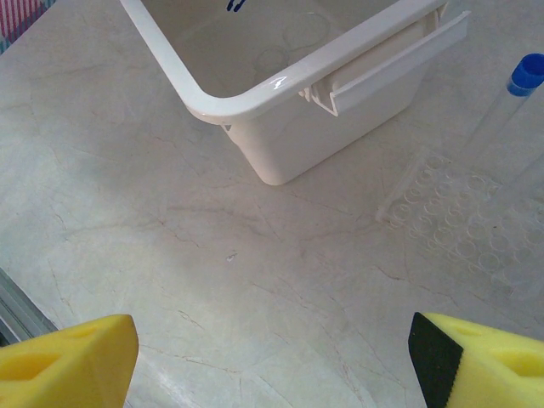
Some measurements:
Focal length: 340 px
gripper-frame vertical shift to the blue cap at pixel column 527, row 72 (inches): up: 2.3
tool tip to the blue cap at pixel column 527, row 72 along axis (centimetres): 12.1
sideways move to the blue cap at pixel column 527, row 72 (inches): right: 5.3
